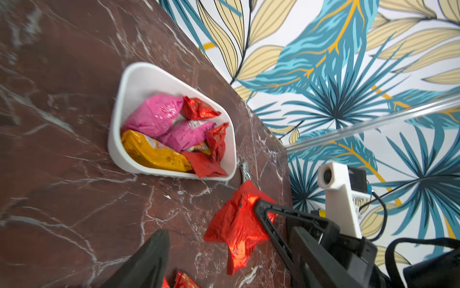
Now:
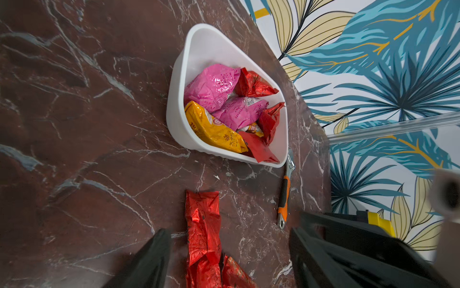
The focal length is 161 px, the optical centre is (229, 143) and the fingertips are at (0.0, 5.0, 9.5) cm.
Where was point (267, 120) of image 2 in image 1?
[210, 139]
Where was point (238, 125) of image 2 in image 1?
[182, 146]
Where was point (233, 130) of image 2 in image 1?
[176, 151]
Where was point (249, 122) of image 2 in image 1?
[195, 142]
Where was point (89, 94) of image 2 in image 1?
[19, 132]
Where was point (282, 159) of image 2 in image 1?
[230, 172]
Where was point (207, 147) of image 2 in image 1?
[147, 170]
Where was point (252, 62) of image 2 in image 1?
[194, 90]
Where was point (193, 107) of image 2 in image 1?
[131, 135]
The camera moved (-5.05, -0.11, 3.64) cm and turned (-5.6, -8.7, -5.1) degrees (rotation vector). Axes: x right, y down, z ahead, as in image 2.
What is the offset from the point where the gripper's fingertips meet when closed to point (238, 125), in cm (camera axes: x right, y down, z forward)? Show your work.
Same point in image 1: (182, 146)
Lens distortion: small
Corrected for the turn = (182, 146) rotated by (5.6, 8.7, 5.1) degrees = (208, 127)
Disparity in x = 208 - 238 = -30 px
Pixels from centre = 208 - 229 = -21 px
Depth = (focal length · move right - pixels from centre · move ahead) / disparity = (161 · (-5.05) - (-21) · 3.64) / (-30) = (-813.05 - (-76.44)) / (-30) = -736.61 / (-30) = 24.6 cm
Right of the camera ≈ 1.3 cm
Down from the camera ≈ -2.6 cm
Offset = (right, down, depth) - fingertips = (1.3, -2.6, 24.6) - (0.0, 5.0, 9.5) = (1.3, -7.6, 15.1) cm
Between the fingers? no
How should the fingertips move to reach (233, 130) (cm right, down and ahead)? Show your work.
Same point in image 1: (176, 151)
Lens distortion: small
Corrected for the turn = (176, 151) rotated by (5.6, 8.7, 5.1) degrees = (202, 132)
Disparity in x = 202 - 233 = -31 px
Pixels from centre = 202 - 229 = -27 px
Depth = (focal length · move right - pixels from centre · move ahead) / disparity = (161 · (-5.05) - (-27) · 3.64) / (-31) = (-813.05 - (-98.28)) / (-31) = -714.77 / (-31) = 23.1 cm
Right of the camera ≈ 0.5 cm
Down from the camera ≈ -1.7 cm
Offset = (right, down, depth) - fingertips = (0.5, -1.7, 23.1) - (0.0, 5.0, 9.5) = (0.5, -6.7, 13.6) cm
Between the fingers? no
